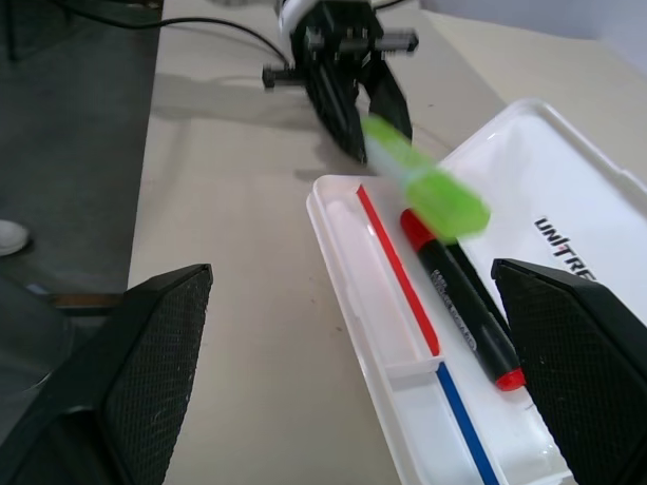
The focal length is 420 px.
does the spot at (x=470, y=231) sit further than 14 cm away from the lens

Yes.

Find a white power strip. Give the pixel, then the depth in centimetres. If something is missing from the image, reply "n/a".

n/a

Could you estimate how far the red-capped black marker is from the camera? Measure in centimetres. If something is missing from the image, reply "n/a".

About 25.4 cm.

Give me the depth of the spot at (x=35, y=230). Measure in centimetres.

About 100.3 cm.

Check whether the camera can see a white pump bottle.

No.

